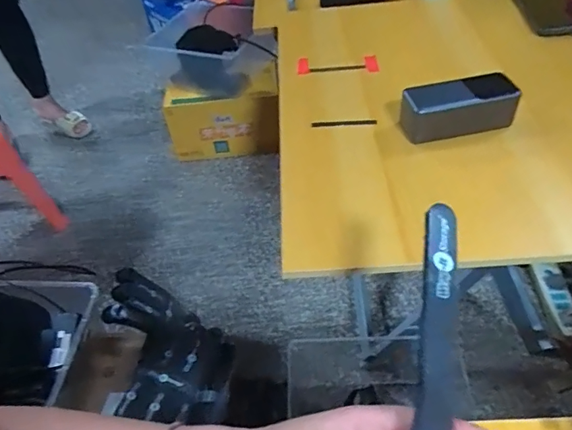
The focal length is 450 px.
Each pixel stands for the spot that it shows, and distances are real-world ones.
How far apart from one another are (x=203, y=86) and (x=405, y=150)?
1033 millimetres

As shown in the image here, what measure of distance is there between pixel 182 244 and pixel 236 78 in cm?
57.3

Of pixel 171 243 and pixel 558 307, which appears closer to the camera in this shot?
pixel 558 307

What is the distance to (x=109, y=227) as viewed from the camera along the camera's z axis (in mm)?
1330

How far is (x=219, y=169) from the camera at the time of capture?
144.2 centimetres

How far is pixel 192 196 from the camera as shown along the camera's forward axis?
53.94 inches

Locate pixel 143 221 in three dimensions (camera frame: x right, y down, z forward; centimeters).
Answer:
(-41.8, 1.8, 133.0)

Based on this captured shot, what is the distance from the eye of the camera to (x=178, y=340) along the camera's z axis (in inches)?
30.90

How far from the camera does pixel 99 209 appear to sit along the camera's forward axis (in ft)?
4.686

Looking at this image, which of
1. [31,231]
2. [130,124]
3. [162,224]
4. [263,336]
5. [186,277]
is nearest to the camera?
[263,336]

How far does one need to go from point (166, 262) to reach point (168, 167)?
0.424 meters

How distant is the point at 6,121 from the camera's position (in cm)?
219.9

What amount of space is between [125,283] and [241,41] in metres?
0.871

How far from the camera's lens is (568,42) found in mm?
782

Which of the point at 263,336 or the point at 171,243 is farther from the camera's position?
the point at 171,243

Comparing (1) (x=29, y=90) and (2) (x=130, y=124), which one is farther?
(1) (x=29, y=90)

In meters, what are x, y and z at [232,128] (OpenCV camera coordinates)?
(-0.171, -0.273, 1.443)

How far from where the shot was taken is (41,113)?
2.067 metres

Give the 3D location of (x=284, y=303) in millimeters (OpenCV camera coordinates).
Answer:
(-4, 204, 1054)

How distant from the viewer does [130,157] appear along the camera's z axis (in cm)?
163.1

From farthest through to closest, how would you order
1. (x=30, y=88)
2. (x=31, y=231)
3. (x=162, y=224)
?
(x=30, y=88) > (x=31, y=231) > (x=162, y=224)

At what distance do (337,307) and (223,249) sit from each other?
34.6cm

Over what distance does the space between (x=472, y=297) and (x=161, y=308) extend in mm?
691
